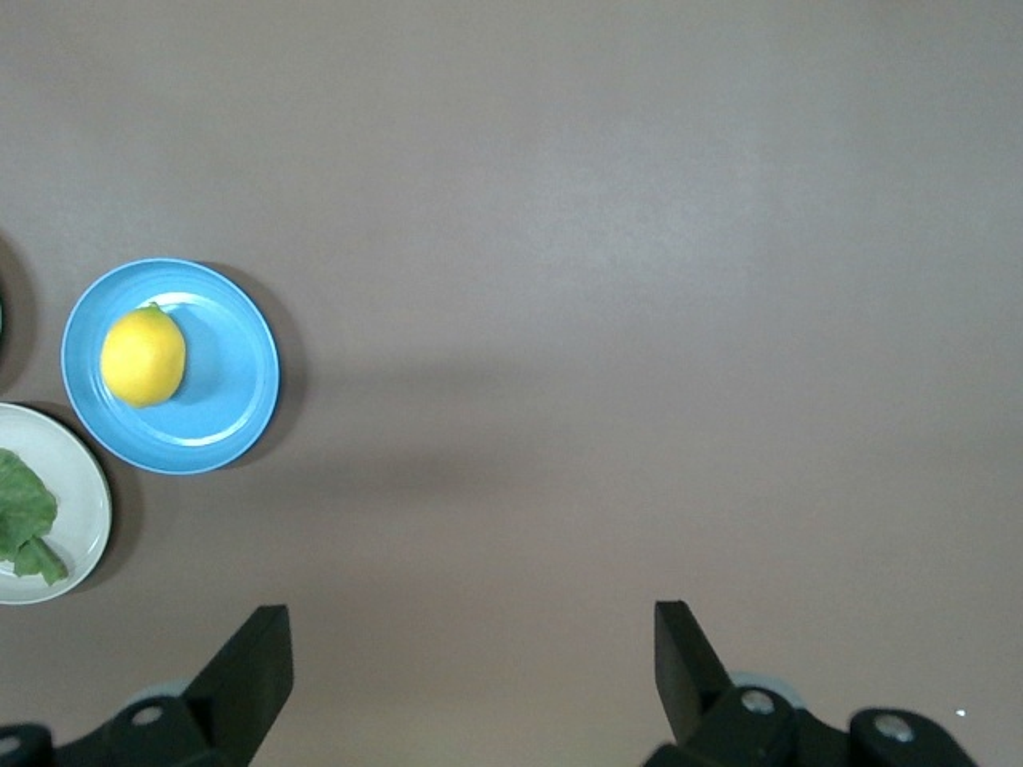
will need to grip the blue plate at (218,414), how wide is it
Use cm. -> 19.7
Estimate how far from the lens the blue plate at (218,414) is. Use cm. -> 57.7
